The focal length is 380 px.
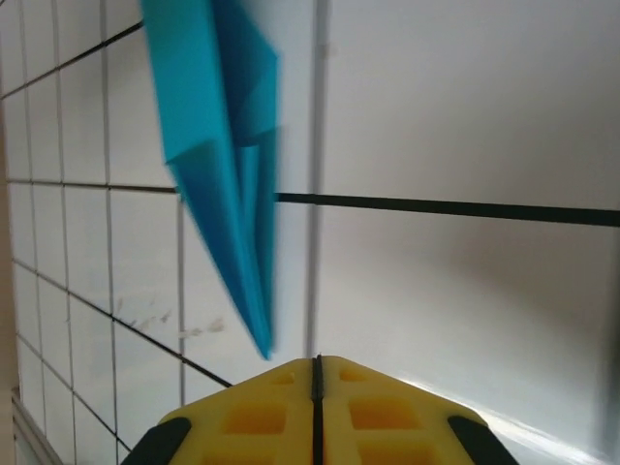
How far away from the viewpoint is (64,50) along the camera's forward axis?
32.0 centimetres

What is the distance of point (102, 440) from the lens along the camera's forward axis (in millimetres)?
331

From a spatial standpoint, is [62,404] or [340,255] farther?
[62,404]

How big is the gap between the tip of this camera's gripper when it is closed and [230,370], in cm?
12.0

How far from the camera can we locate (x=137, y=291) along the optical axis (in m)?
0.26

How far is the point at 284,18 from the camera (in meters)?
0.16

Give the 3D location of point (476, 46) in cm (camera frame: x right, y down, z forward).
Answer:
(4.8, -5.5, 10.9)

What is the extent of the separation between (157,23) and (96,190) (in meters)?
0.15

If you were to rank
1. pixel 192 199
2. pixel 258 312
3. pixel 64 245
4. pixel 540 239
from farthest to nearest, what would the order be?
pixel 64 245 → pixel 192 199 → pixel 258 312 → pixel 540 239

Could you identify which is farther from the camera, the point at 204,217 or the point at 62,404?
the point at 62,404

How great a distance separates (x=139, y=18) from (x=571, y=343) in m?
0.27

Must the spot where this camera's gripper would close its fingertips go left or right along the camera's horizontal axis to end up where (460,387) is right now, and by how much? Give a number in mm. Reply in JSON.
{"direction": "right", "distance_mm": 46}

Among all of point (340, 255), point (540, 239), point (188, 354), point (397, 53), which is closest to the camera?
point (540, 239)

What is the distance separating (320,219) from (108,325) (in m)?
0.23

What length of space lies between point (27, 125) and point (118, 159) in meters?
0.23

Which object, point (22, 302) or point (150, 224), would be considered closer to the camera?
point (150, 224)

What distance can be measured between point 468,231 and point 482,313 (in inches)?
0.98

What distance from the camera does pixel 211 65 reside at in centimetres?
16.4

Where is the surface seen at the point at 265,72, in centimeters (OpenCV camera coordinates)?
(-1.9, -7.1, 16.5)

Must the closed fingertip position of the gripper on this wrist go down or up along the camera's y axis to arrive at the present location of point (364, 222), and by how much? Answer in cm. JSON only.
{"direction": "up", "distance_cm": 4.0}

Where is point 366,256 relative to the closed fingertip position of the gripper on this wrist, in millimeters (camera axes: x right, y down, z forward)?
(19, -27, 46)

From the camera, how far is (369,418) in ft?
0.23

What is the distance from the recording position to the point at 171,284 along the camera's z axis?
231 millimetres

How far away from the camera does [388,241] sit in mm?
133

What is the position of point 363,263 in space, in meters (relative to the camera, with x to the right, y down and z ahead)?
(0.020, 0.010, 0.140)

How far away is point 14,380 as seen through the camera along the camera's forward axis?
537mm

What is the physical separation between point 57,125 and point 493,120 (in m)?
0.37
